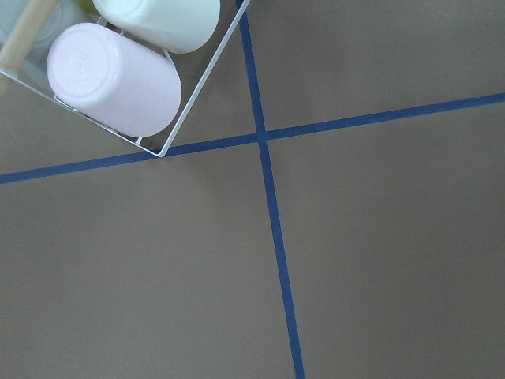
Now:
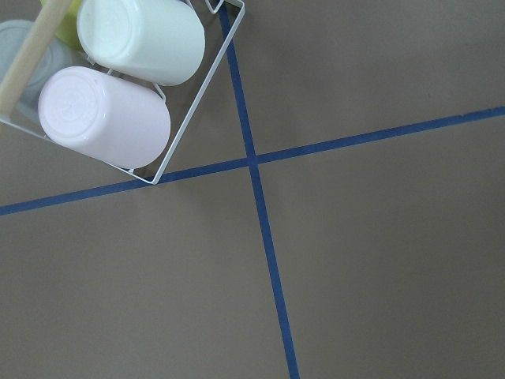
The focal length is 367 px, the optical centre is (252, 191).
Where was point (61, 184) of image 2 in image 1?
[66, 153]
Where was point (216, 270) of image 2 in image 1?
[221, 246]
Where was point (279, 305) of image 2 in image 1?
[284, 284]
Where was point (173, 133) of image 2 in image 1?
[182, 104]
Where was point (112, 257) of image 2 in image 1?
[116, 229]
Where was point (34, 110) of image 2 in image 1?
[42, 69]
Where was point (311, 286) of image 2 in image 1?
[316, 265]
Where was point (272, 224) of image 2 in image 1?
[280, 202]
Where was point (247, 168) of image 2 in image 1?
[256, 144]
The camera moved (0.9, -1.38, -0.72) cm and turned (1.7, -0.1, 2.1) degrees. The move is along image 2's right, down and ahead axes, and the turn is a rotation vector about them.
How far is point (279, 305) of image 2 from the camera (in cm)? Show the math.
In image 1: (284, 284)
Lens distortion: small
Corrected for the turn = (284, 284) rotated by (-1.7, 0.1, -2.1) degrees = (289, 294)
Disparity in y = 294 - 305 = -11 px
Pixels from centre = 294 - 191 = 103 px
Depth = (focal length · move down - pixels from centre · move ahead) / disparity = (367 · (-1.38) - 103 · (-0.72)) / (-11) = (-506.46 - (-74.16)) / (-11) = -432.3 / (-11) = 39.3 cm
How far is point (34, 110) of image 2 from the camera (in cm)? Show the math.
In image 1: (42, 69)
Lens distortion: small
Corrected for the turn = (42, 69) rotated by (-1.7, 0.1, -2.1) degrees = (41, 89)
Disparity in y = 89 - 110 = -21 px
Pixels from centre = 89 - 191 = -102 px
Depth = (focal length · move down - pixels from centre · move ahead) / disparity = (367 · (-1.38) - (-102) · (-0.72)) / (-21) = (-506.46 - 73.44) / (-21) = -579.9 / (-21) = 27.6 cm
